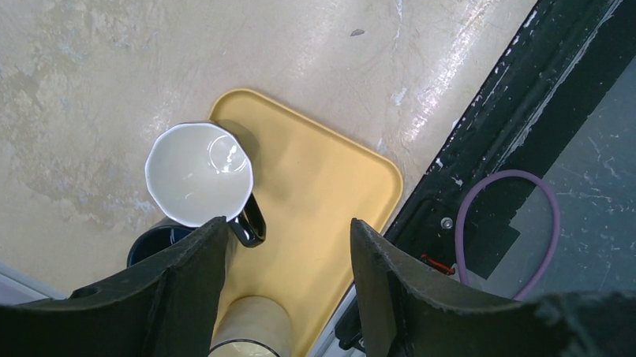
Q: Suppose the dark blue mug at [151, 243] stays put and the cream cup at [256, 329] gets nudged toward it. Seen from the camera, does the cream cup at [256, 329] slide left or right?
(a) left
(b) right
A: a
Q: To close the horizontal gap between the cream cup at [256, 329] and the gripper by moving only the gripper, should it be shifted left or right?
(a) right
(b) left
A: b
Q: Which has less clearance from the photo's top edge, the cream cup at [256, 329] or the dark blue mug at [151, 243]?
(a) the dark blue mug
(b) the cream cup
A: a
